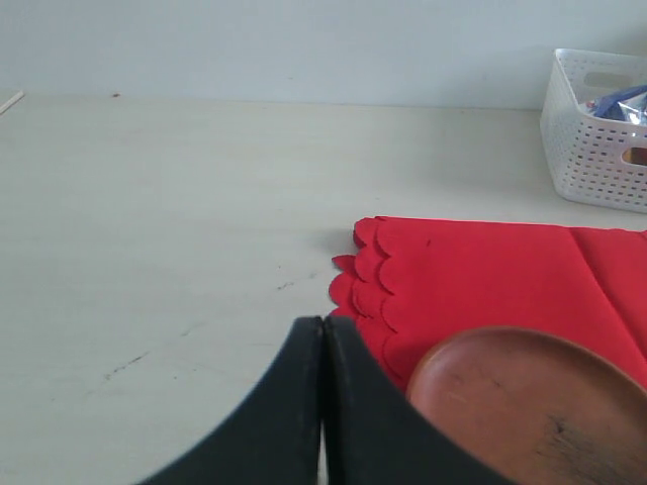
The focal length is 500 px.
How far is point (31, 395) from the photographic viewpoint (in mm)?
290

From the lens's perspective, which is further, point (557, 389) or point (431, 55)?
point (431, 55)

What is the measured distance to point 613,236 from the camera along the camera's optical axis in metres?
0.42

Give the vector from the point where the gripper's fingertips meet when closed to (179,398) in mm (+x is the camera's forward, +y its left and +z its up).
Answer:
(172, 84, -72)

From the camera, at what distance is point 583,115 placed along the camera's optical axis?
1.424 ft

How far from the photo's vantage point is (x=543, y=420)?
27.9 centimetres

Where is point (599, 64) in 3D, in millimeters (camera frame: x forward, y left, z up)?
(582, -322, 180)

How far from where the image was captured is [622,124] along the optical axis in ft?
1.38

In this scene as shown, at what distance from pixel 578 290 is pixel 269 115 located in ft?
1.27

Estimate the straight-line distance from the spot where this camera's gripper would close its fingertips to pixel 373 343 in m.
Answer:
0.21

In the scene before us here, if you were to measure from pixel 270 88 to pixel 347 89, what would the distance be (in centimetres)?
9.7

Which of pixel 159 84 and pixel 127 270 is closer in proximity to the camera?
pixel 127 270

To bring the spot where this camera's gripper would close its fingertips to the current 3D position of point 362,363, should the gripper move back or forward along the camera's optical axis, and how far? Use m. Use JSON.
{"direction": "back", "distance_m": 0.027}

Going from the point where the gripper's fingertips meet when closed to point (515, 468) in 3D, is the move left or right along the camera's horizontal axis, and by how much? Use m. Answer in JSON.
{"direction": "right", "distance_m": 0.098}

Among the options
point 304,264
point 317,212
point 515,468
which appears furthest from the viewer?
point 317,212

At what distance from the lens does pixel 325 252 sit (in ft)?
1.32

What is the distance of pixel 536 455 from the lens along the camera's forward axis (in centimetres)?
26.4

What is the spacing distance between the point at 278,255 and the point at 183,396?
13.7 centimetres

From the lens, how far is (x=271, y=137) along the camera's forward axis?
0.56 metres

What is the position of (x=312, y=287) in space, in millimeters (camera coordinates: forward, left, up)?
(369, 7, -50)

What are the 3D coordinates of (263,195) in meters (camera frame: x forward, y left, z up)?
(0.465, 0.055, 0.023)

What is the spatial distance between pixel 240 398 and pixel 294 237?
15.4 cm

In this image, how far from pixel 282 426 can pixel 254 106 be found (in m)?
0.58

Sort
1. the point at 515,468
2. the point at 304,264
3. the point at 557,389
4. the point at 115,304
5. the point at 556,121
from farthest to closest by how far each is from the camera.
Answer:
the point at 556,121
the point at 304,264
the point at 115,304
the point at 557,389
the point at 515,468

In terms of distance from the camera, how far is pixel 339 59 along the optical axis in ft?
1.98

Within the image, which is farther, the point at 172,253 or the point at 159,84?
the point at 159,84
